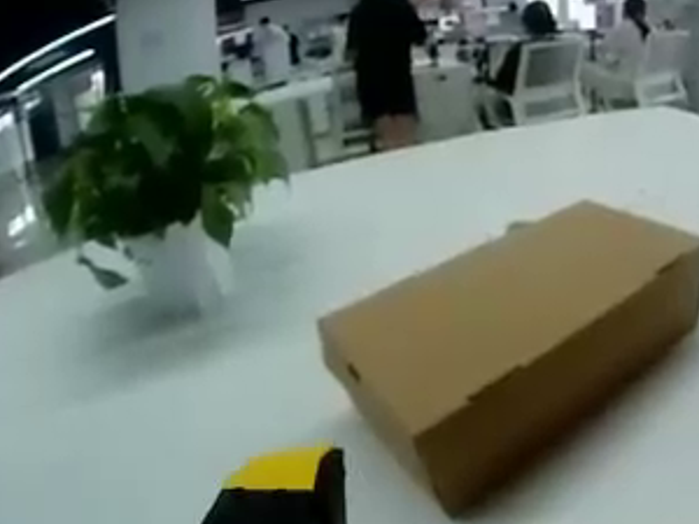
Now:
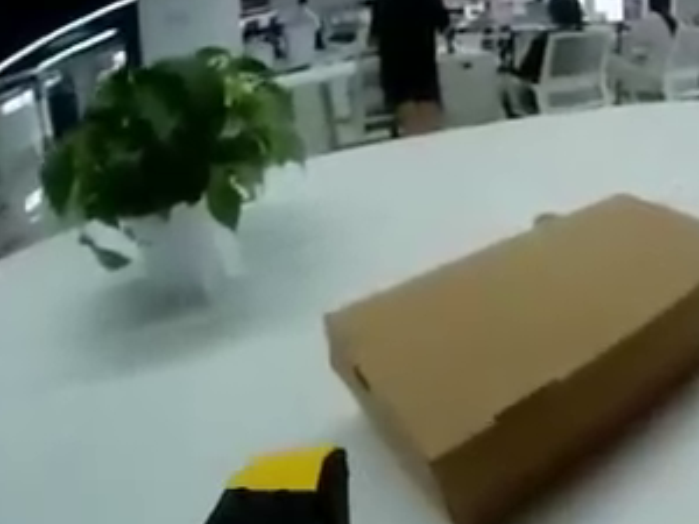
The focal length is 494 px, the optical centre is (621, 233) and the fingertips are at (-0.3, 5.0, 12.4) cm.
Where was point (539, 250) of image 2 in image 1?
[509, 254]
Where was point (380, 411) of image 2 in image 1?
[370, 401]
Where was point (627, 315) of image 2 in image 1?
[586, 308]
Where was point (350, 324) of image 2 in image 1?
[341, 326]
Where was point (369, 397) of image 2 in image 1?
[359, 388]
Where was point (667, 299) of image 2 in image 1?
[621, 294]
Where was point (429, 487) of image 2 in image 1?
[415, 467]
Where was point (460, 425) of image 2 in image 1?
[439, 406]
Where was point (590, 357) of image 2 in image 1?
[550, 346]
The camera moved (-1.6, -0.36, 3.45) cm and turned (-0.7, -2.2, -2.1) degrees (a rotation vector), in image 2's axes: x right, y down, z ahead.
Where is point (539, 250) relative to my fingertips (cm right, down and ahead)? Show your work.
Match in image 1: (509, 254)
Lens distortion: too large to triangulate
Estimated depth ≈ 37.5 cm
Right of the camera = (x - centre x) * depth / focal length = (539 - 621) * 37.5 / 494 = -6.2 cm
Down from the camera = (y - centre y) * depth / focal length = (250 - 233) * 37.5 / 494 = 1.3 cm
From the fingertips = (right, down, depth) - fingertips = (-6.2, 1.3, 37.5) - (-0.3, 5.0, 12.4) = (-5.9, -3.7, 25.1) cm
Between the fingers? no
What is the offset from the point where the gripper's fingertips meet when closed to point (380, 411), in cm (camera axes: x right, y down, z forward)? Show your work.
Match in image 1: (370, 401)
Lens distortion: noticeable, but triangulation still works here
Without the rotation = (370, 401) rotated by (0.7, 2.2, 2.1) degrees = (389, 383)
Parallax in y = 383 - 411 = -28 px
Pixels from centre = 383 - 233 = 150 px
Depth = (focal length * move down - pixels from centre * move ahead) / parallax = (494 * (-0.36) - 150 * 3.45) / (-28) = (-177.84 - 517.5) / (-28) = -695.34 / (-28) = 24.8 cm
Right of the camera ≈ -13.9 cm
Down from the camera ≈ 10.3 cm
From the fingertips = (right, down, depth) - fingertips = (-13.9, 10.3, 24.8) - (-0.3, 5.0, 12.4) = (-13.6, 5.3, 12.4) cm
Between the fingers? no
